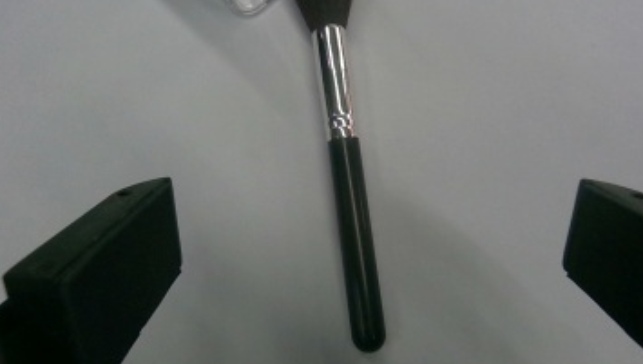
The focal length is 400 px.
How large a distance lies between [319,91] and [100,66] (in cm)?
9.6

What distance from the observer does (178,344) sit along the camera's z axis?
5.70 inches

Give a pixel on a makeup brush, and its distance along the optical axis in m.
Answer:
(350,182), 0.144 m

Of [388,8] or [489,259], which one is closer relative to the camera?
[489,259]

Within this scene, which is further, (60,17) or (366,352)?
(60,17)

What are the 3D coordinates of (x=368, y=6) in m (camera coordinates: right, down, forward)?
(0.020, -0.075, 0.167)

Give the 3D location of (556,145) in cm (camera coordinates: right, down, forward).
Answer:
(9.1, -1.4, 14.9)

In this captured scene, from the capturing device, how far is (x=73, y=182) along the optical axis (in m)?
0.161

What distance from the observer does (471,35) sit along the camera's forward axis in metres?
0.160

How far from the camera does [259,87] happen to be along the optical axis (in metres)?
0.163

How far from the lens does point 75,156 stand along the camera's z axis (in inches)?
6.42

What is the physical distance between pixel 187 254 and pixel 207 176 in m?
0.031

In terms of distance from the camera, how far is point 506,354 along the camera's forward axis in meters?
0.136

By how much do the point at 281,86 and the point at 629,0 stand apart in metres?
0.149

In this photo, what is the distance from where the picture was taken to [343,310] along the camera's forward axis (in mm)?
143

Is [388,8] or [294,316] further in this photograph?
[388,8]

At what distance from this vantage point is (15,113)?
16.9 cm

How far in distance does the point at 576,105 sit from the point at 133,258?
0.162 m
